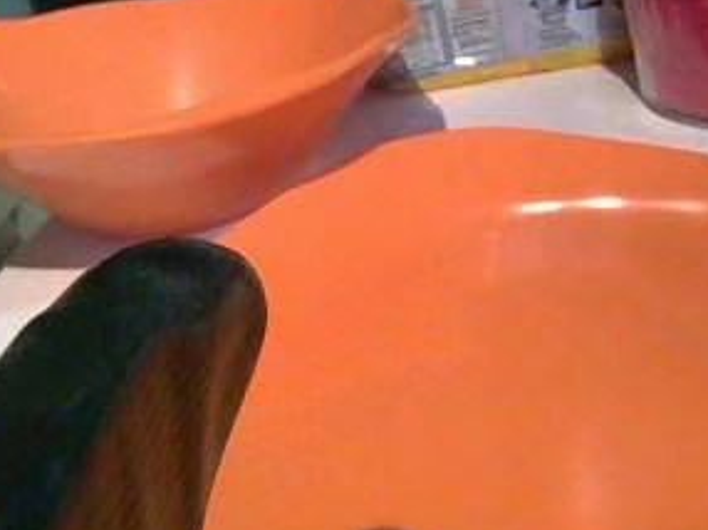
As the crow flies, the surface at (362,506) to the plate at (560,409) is 5.1 cm.
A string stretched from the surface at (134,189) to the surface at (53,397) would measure 25.7 cm.
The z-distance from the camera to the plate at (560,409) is 23.0 cm.
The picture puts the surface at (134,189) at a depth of 32.3 cm.
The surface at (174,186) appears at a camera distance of 32.3 cm.
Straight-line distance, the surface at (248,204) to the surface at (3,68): 13.7 cm.
